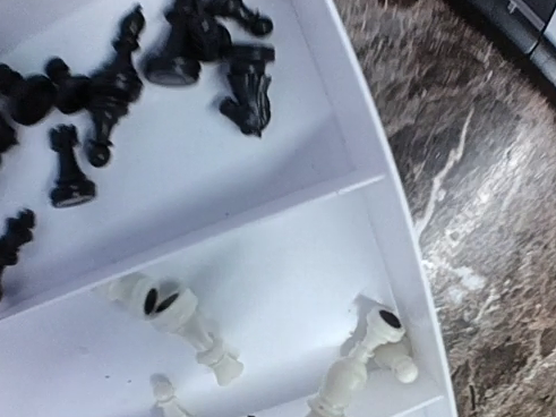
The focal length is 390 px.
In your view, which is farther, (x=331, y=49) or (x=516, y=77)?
(x=516, y=77)

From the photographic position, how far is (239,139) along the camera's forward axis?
0.13m

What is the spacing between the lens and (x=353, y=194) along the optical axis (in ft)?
0.45

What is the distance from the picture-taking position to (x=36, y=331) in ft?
0.45

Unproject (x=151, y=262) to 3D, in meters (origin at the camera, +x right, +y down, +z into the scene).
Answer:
(-0.039, 0.016, 0.115)

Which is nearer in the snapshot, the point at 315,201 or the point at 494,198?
the point at 315,201

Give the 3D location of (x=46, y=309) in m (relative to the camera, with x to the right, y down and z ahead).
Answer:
(-0.096, 0.040, 0.137)

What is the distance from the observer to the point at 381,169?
11.0 cm

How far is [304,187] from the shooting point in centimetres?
13.7

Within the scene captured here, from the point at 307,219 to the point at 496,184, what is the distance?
81mm

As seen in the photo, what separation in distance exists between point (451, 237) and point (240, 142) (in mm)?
89

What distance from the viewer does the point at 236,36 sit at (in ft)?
0.42

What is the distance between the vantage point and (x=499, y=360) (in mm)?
153

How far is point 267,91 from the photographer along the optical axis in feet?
0.43

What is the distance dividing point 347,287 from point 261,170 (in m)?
0.05

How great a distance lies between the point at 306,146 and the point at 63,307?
11.4cm

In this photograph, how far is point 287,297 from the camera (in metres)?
0.14

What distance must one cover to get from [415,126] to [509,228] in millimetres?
61

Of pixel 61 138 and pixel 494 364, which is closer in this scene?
pixel 61 138

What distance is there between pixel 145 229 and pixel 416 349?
0.11 m

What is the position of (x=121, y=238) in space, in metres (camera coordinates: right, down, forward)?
(-0.058, 0.011, 0.136)
